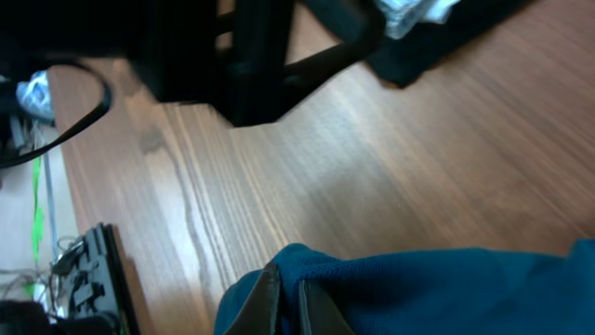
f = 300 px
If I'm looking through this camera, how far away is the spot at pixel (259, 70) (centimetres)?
8.8 centimetres
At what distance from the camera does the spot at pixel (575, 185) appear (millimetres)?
275 millimetres
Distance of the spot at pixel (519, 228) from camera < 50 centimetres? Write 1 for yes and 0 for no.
1
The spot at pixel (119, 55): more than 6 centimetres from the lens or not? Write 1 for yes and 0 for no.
1
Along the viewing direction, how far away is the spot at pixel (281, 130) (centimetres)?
38.6 centimetres
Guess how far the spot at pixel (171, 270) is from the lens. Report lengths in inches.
14.8 inches
